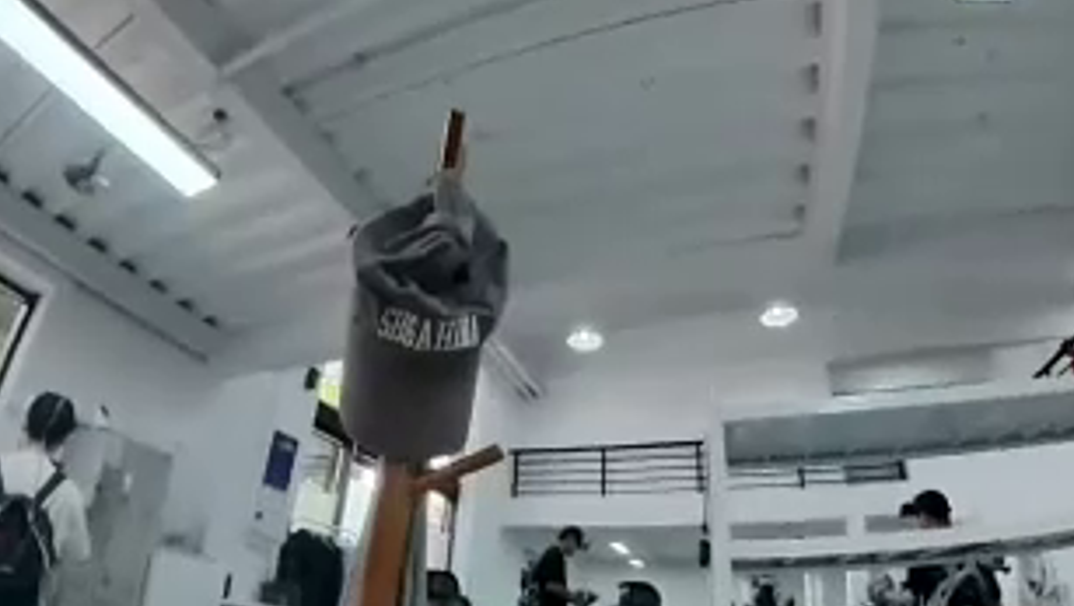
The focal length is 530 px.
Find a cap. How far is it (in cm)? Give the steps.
Position in the image: (432, 260)
Opposite edges: (351, 311), (494, 324)
Apparent span = √((494 − 351)² + (324 − 311)²) = 144 px
Real span ≈ 11.9 cm
Depth = focal length × real span / apparent span = 530 × 11.9 / 144 = 43.8 cm
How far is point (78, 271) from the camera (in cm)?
260.3
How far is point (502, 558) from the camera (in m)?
6.773
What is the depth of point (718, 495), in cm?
158.7
